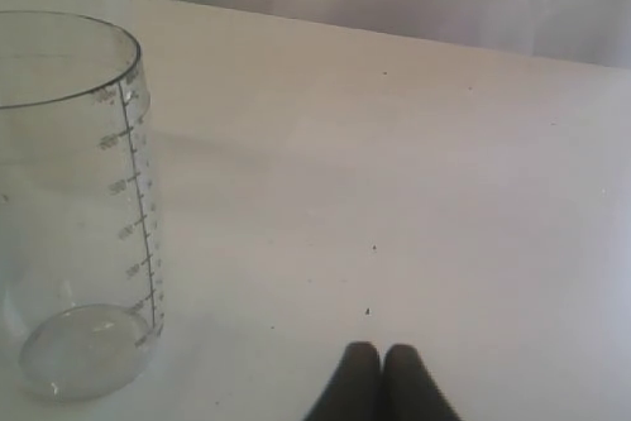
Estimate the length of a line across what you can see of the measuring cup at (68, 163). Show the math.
Actual size: about 15.0 cm
Edges: (68, 14), (68, 398)
Size in the image = 398 - 14 = 384 px
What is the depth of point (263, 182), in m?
0.405
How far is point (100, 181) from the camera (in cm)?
21.3
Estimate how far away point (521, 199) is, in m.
0.421
